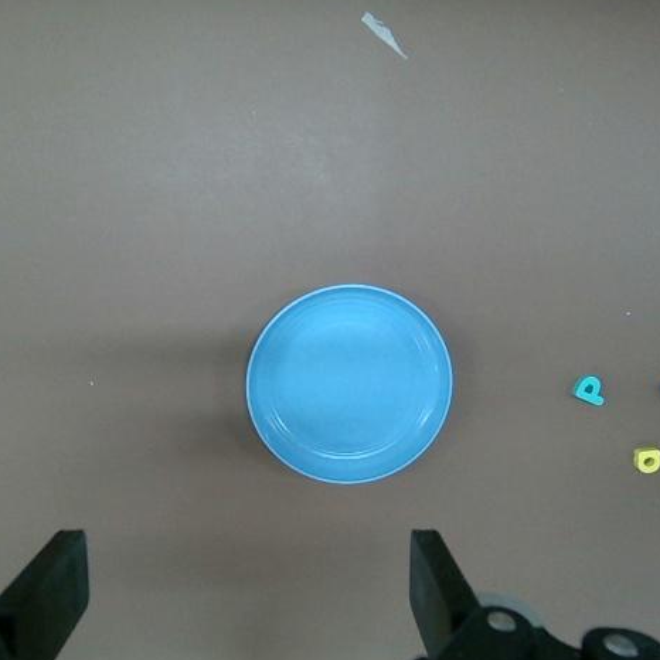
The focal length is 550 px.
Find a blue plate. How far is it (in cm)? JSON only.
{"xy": [351, 377], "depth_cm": 53.9}
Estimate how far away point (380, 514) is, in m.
0.572
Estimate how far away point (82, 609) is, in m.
0.151
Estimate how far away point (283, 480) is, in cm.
56.3
